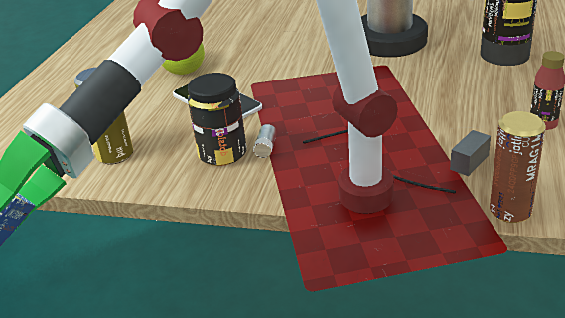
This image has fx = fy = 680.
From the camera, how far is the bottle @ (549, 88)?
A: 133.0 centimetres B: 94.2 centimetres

B

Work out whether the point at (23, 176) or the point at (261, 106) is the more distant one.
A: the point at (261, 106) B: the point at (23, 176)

A

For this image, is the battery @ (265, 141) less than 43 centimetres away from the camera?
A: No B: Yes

A

